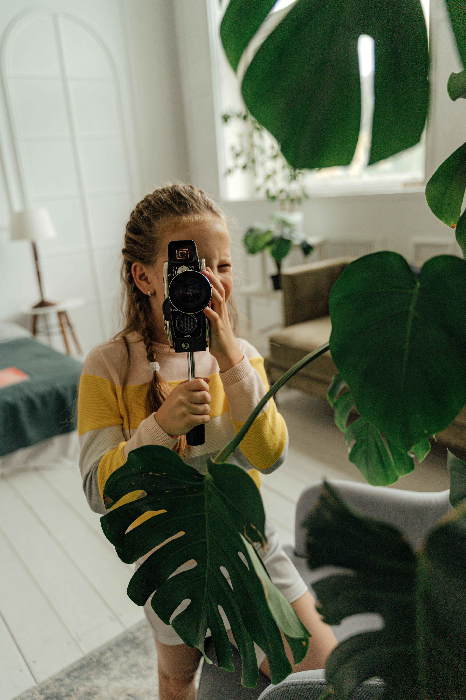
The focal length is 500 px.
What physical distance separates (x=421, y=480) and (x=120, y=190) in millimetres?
3364

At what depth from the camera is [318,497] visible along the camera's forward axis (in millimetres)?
222

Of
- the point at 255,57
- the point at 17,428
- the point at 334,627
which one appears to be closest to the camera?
the point at 255,57

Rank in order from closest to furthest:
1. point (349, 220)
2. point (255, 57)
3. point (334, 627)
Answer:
point (255, 57), point (334, 627), point (349, 220)

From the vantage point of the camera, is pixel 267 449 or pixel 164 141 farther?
pixel 164 141

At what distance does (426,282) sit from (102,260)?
413 cm

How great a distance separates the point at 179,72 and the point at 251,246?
234 centimetres

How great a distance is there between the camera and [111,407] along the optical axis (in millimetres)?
848

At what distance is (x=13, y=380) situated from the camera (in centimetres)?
231

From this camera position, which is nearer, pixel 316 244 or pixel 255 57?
pixel 255 57

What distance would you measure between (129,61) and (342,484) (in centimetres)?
410

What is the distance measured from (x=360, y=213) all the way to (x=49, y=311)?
7.15 feet

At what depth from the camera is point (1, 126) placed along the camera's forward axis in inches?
140

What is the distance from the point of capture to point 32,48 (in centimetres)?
360

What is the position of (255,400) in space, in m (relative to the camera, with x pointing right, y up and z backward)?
(0.03, -0.07, -0.74)

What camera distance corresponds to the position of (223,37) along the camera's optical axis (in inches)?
13.2

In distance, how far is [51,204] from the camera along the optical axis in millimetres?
3865

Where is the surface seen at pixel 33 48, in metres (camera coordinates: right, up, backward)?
(-1.44, 2.17, -3.61)

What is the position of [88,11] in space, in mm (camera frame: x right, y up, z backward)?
(-1092, 2559, -3797)

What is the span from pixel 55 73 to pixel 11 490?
309cm

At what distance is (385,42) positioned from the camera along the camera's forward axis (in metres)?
0.29

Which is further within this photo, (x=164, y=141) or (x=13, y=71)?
(x=164, y=141)

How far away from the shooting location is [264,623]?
40 centimetres
